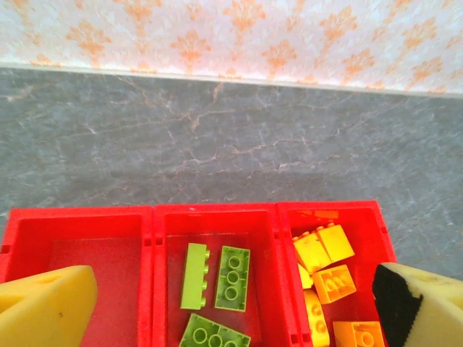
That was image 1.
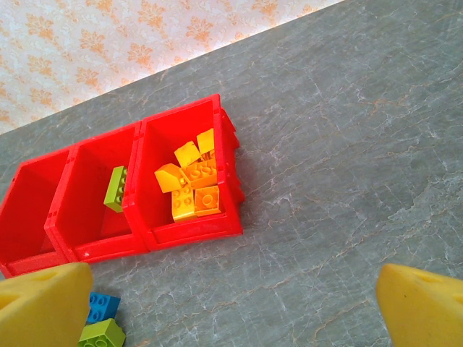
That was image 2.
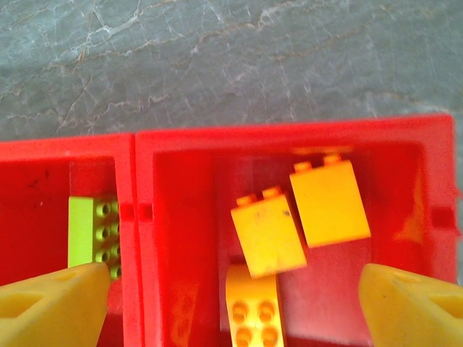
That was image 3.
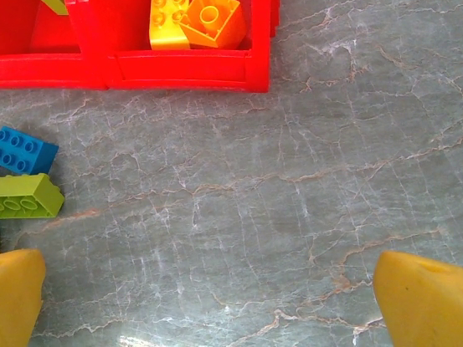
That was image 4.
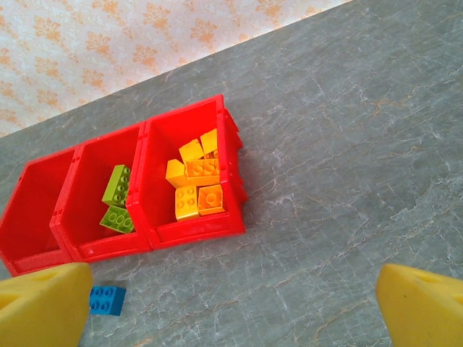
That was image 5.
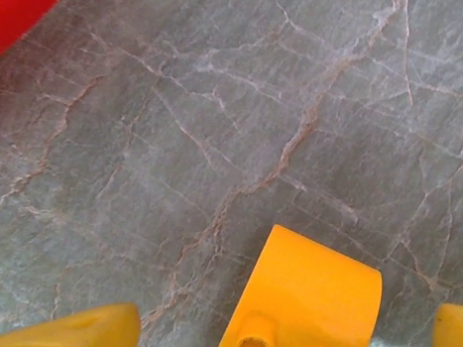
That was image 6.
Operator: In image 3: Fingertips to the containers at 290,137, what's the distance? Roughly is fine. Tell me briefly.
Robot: Looks like 2 in.
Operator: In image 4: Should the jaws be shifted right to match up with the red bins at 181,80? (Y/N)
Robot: N
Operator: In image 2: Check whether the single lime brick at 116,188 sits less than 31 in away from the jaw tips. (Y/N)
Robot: Y
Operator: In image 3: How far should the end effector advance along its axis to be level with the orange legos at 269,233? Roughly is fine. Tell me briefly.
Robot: I'd say 2 in.
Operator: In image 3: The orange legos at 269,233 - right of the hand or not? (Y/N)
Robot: Y
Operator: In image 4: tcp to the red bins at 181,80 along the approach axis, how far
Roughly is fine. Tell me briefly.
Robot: Roughly 6 in.
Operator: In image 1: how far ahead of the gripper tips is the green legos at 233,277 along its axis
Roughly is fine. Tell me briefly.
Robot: Close to 6 in.
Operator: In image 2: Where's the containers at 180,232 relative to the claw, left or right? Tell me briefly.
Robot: The containers at 180,232? left.
